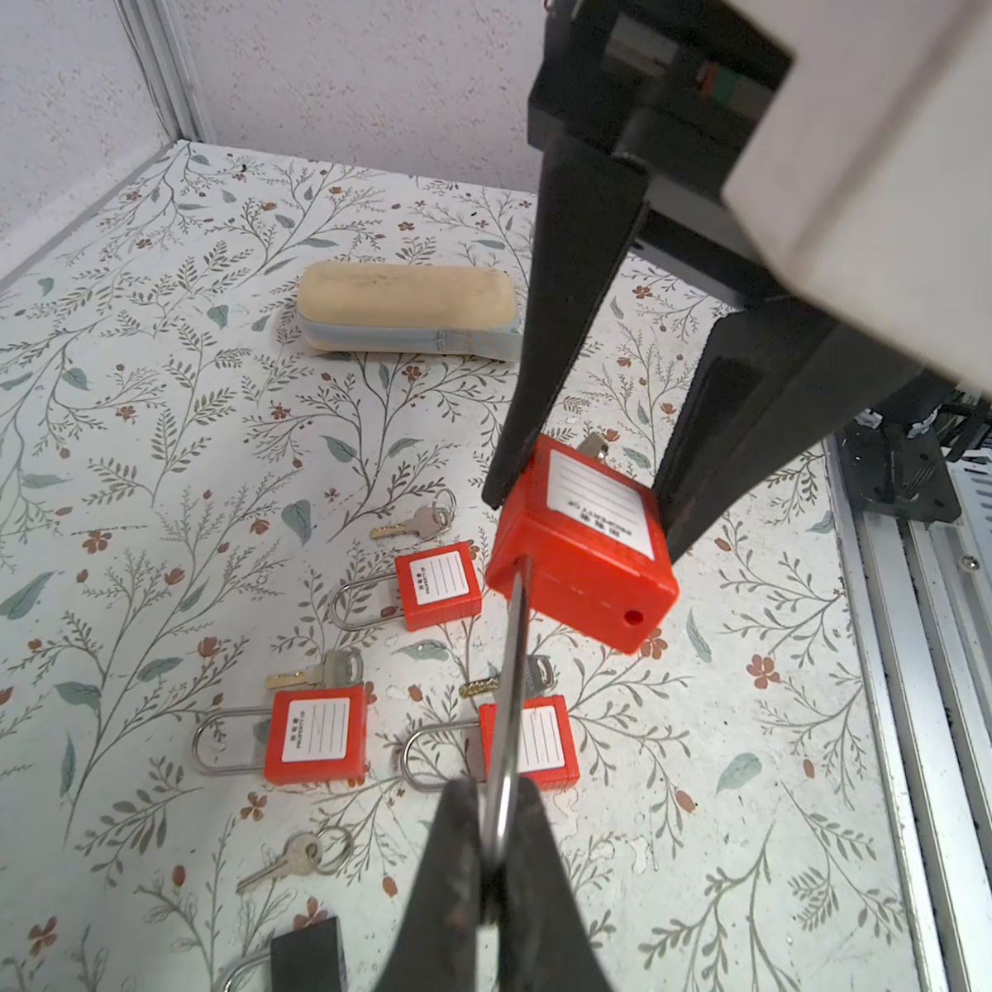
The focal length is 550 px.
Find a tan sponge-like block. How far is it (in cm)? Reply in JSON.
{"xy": [407, 312], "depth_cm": 43.1}
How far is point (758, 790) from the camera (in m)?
0.28
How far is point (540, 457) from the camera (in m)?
0.14
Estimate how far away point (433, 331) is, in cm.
43.5
